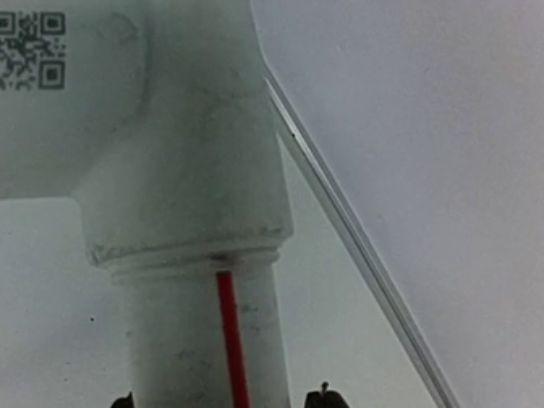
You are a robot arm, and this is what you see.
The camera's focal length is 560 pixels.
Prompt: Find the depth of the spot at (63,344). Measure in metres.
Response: Depth: 0.428 m.

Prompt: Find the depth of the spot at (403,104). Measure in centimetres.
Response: I'd estimate 53.4 cm.

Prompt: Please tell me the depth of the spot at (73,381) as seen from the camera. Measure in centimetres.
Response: Maybe 42.5 cm.

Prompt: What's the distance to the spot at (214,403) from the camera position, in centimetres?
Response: Its depth is about 7.5 cm.

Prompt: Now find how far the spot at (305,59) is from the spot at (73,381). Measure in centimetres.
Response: About 40.0 cm apart.

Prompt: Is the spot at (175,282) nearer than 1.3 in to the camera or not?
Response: Nope.

